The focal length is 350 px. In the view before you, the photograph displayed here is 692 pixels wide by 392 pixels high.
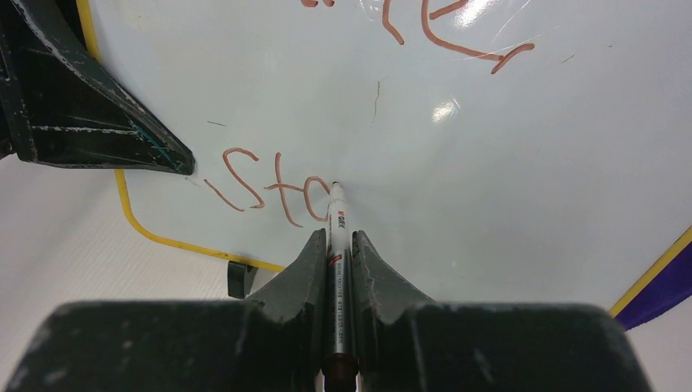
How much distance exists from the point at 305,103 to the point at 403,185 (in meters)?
0.073

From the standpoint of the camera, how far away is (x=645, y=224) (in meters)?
0.200

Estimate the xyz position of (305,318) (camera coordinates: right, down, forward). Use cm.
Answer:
(-0.8, 2.4, 7.0)

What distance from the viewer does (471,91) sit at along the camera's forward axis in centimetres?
17.5

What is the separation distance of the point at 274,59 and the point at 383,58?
5.5 cm

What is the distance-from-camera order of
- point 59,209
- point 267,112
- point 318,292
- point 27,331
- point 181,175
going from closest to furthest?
point 318,292, point 267,112, point 181,175, point 27,331, point 59,209

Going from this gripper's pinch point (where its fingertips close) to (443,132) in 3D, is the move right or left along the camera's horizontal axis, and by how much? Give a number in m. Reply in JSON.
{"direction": "right", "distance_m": 0.055}

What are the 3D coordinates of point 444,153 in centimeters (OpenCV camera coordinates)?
(5.5, -2.4, 19.4)

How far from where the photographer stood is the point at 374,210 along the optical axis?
221 mm

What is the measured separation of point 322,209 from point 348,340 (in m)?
0.140

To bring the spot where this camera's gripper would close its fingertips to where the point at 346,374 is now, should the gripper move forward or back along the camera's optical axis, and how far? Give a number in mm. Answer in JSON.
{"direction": "back", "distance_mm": 66}

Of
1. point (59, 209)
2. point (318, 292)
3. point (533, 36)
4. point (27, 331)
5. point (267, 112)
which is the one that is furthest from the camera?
point (59, 209)

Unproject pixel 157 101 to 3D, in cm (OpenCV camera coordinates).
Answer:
(-10.8, -5.5, 20.2)

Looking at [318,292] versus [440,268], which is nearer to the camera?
[318,292]

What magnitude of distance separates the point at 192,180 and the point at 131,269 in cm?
11.5

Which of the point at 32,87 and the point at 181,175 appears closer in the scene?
the point at 32,87

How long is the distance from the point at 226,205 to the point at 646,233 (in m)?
0.257

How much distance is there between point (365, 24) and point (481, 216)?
0.415ft

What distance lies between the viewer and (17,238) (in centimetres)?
28.9

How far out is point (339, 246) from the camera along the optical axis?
0.449ft

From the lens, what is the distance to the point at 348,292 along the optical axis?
108mm

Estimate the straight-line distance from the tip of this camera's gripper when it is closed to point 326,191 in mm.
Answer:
72

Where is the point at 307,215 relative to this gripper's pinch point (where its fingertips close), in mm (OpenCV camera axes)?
(-22, -5, 81)

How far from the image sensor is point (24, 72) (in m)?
0.167

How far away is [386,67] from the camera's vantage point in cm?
17.4

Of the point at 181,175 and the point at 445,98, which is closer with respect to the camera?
the point at 445,98

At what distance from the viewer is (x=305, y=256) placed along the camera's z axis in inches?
4.38
